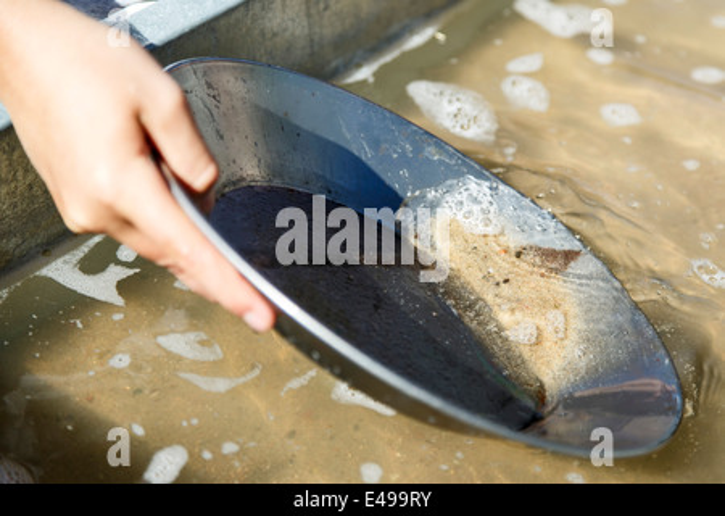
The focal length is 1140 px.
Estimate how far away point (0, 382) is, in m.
0.622
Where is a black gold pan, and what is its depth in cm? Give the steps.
Pixel: (405, 320)
Endpoints: (168, 68), (666, 441)
Size in pixels = sqrt((666 - 168)^2 + (441 - 68)^2) = 622 px
Actual size: about 35.0 cm
Distance from the camera = focal length * actual size / size in pixels = 1140 * 35.0 / 622 = 64.1 cm
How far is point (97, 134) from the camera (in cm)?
52.1
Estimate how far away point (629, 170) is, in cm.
75.9
